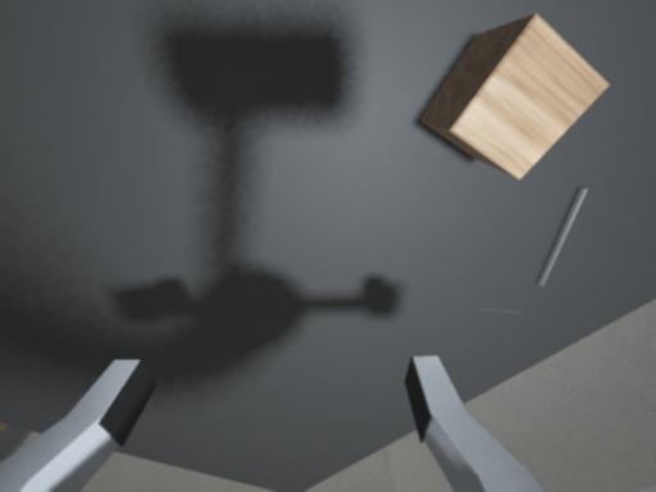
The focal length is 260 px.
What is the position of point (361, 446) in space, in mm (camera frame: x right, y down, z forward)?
(37, 217, 284)

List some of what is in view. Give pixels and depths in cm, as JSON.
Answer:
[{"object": "cube", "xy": [514, 95], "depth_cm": 8.4}]

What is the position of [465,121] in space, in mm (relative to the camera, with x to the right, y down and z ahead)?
(46, -42, 87)

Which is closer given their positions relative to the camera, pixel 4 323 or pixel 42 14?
pixel 42 14

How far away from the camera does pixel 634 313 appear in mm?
1343

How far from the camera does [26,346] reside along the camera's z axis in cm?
19.6

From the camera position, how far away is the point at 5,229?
0.146 m

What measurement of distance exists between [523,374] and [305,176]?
207.7 cm

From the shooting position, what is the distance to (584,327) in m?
0.190

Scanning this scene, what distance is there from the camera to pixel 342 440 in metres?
0.276

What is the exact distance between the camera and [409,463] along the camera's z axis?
1.741 metres

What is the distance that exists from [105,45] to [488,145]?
5.96 inches

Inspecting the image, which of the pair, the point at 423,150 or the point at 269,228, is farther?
the point at 269,228

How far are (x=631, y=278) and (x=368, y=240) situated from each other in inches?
6.79

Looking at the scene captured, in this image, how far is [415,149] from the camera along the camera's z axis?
0.125 meters

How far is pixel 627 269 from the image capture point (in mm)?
164

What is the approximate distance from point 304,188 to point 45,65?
116 millimetres

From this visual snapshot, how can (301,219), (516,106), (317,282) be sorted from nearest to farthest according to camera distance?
(516,106) < (301,219) < (317,282)
